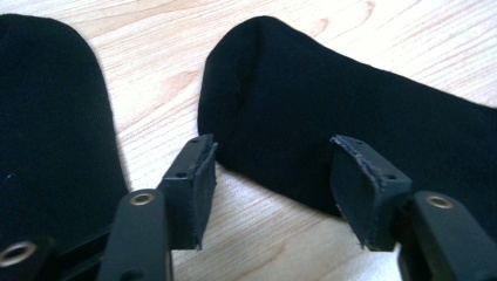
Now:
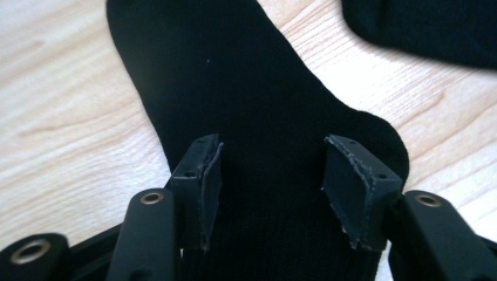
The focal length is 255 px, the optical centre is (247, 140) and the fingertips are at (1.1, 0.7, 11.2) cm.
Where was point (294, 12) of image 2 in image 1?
[148, 110]
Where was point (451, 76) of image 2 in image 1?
[299, 221]
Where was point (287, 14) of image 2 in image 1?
[139, 112]
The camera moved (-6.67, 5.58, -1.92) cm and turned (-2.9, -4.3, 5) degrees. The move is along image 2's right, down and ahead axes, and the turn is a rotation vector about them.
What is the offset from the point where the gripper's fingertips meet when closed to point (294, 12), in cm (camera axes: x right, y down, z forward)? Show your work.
In image 1: (148, 110)
Lens distortion: small
With the camera's turn undone = (148, 110) rotated by (2.9, 4.3, -5) degrees = (166, 106)
Disparity in x = 166 − 294 = -128 px
Pixels from centre = 166 − 247 = -81 px
Depth = (focal length × move right − pixels from centre × move ahead) ÷ disparity = (255 × (-6.67) − (-81) × (-1.92)) ÷ (-128) = (-1700.85 − 155.52) ÷ (-128) = -1856.37 ÷ (-128) = 14.5 cm
Right of the camera = (x − centre x) × depth ÷ focal length = (294 − 247) × 14.5 ÷ 255 = 2.7 cm
Down from the camera = (y − centre y) × depth ÷ focal length = (12 − 140) × 14.5 ÷ 255 = -7.3 cm
Offset = (right, down, depth) − fingertips = (2.7, -7.3, 14.5) − (1.1, 0.7, 11.2) = (1.6, -8.0, 3.3) cm
Would the fingertips close on that exact spot? no
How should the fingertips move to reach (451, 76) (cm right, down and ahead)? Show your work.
In image 1: (299, 221)
Lens distortion: small
With the camera's turn undone = (299, 221) rotated by (2.9, 4.3, -5) degrees = (325, 203)
Disparity in y = 203 − 76 = 127 px
Pixels from centre = 203 − 140 = 63 px
Depth = (focal length × move down − pixels from centre × move ahead) ÷ disparity = (255 × 5.58 − 63 × (-1.92)) ÷ 127 = (1422.9 − (-120.96)) ÷ 127 = 1543.86 ÷ 127 = 12.2 cm
Right of the camera = (x − centre x) × depth ÷ focal length = (451 − 247) × 12.2 ÷ 255 = 9.8 cm
Down from the camera = (y − centre y) × depth ÷ focal length = (76 − 140) × 12.2 ÷ 255 = -3.1 cm
Offset = (right, down, depth) − fingertips = (9.8, -3.1, 12.2) − (1.1, 0.7, 11.2) = (8.7, -3.8, 1.0) cm
Would the fingertips close on that exact spot? no
